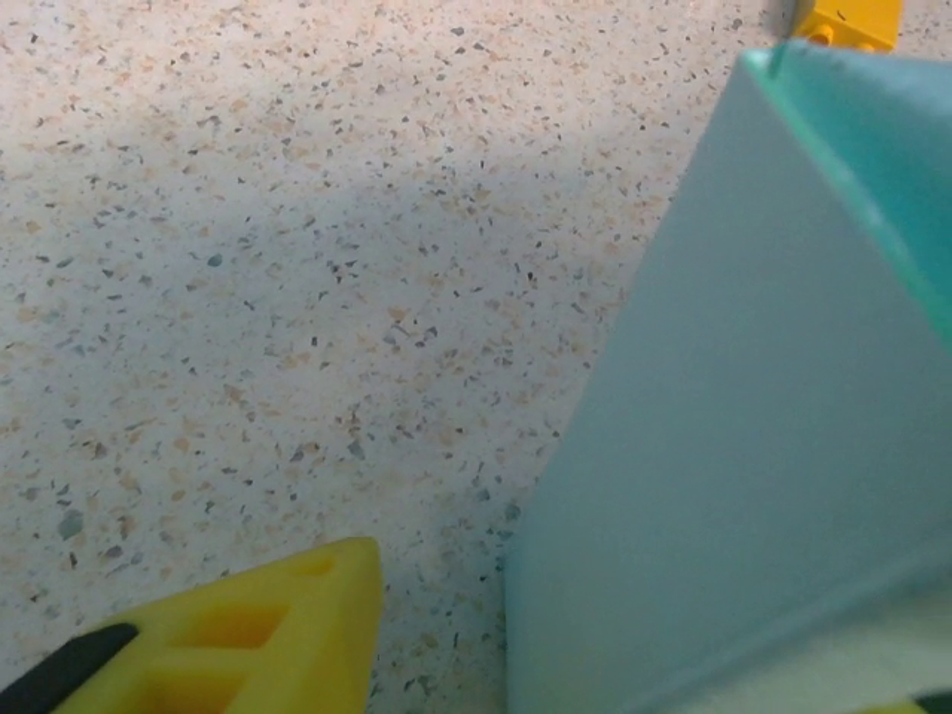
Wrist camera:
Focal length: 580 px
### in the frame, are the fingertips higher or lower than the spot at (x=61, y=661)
The fingertips are higher in the frame.

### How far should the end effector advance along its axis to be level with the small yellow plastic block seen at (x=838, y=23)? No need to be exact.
17 cm more.

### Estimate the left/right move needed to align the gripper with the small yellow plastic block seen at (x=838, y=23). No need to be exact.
Close to 12 cm right.

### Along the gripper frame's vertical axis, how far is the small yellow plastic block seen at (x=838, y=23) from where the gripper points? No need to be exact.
Move the gripper 9 cm up.

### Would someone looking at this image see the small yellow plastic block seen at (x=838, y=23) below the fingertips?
No.

